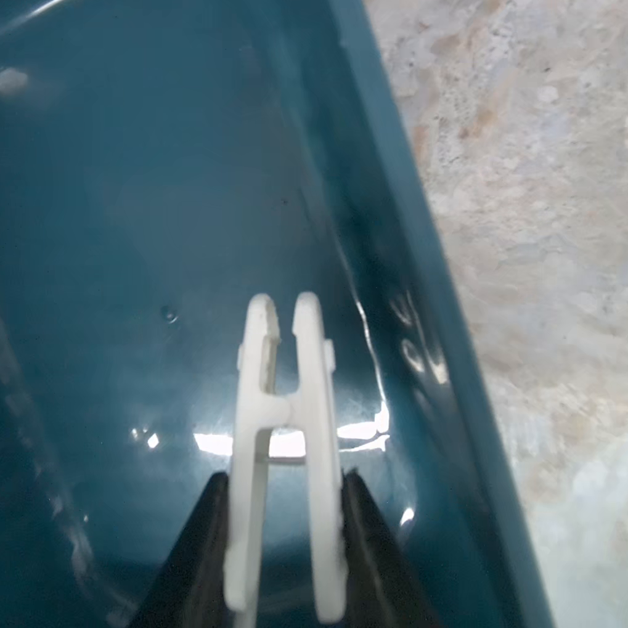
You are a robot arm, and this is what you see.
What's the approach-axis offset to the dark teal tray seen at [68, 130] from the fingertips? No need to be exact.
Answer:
3 inches
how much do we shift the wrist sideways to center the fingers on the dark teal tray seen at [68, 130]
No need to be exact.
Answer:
Left by 3 inches
